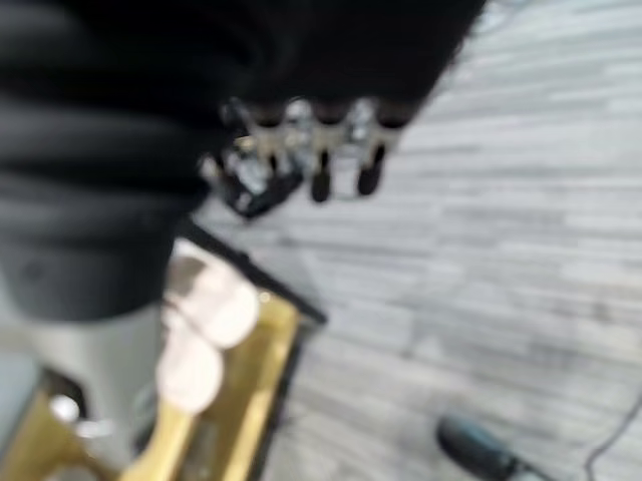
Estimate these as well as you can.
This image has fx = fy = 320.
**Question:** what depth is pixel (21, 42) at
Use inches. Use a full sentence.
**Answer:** Pixel (21, 42) is at a depth of 2.4 in.

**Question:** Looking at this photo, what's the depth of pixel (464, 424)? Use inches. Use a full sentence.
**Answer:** The distance between the lens and pixel (464, 424) is 20.7 in.

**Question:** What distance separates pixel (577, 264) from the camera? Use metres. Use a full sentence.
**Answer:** From where the picture was taken, pixel (577, 264) is about 0.566 m away.

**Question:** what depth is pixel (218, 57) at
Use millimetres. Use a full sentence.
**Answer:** From the lens, pixel (218, 57) is about 64 mm away.

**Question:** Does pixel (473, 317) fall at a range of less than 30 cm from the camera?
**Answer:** no

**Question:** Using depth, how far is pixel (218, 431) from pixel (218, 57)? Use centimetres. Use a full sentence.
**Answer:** Taking depth into account, pixel (218, 431) and pixel (218, 57) are 63.0 cm apart.

